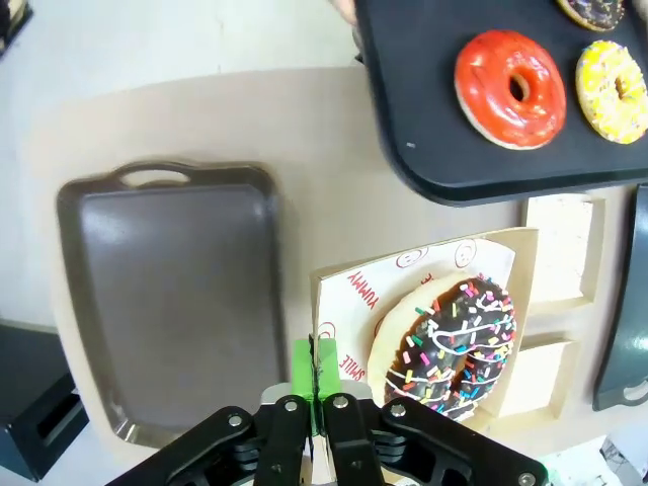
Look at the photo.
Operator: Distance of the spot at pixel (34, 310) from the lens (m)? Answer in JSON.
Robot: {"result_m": 1.310}
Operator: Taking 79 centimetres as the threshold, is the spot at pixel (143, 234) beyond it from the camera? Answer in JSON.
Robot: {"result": false}
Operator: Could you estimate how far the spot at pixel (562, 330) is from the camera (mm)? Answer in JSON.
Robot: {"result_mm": 433}
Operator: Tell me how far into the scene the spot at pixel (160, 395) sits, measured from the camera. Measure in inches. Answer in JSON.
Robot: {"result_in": 17.7}
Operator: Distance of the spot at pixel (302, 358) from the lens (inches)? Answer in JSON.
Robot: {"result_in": 5.1}
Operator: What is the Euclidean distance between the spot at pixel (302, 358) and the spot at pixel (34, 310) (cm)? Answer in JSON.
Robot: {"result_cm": 179.5}
